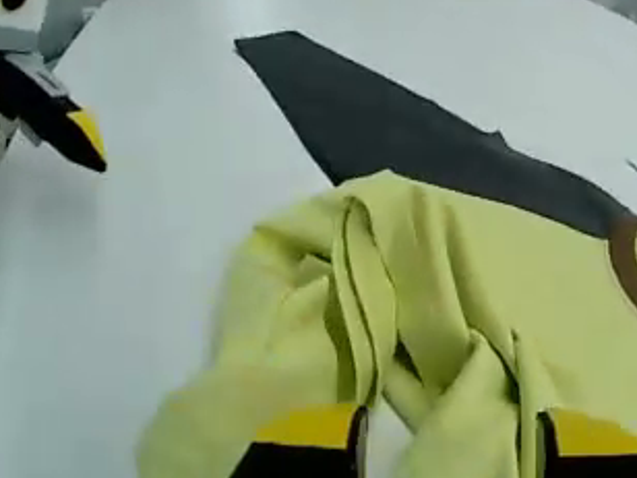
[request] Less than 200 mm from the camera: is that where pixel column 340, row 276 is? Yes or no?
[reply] Yes
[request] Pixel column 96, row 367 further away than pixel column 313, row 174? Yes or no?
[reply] No
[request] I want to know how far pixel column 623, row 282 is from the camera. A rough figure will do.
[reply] Roughly 213 mm
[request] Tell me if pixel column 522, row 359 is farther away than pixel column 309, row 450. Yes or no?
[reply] Yes
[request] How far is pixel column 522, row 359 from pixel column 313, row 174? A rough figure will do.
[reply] Roughly 192 mm
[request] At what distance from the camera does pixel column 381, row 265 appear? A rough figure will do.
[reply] Roughly 175 mm
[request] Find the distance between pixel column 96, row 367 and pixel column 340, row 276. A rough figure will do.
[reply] Roughly 140 mm
